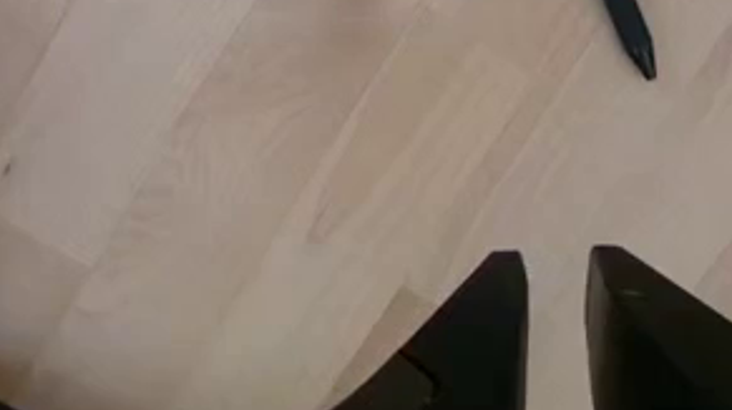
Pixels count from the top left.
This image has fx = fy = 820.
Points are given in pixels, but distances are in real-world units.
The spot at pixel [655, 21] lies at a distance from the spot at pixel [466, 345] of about 227 millimetres.
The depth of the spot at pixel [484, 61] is 274 millimetres.
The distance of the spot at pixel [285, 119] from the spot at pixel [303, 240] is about 43 millimetres.
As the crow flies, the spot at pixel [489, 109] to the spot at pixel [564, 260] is 63 millimetres.
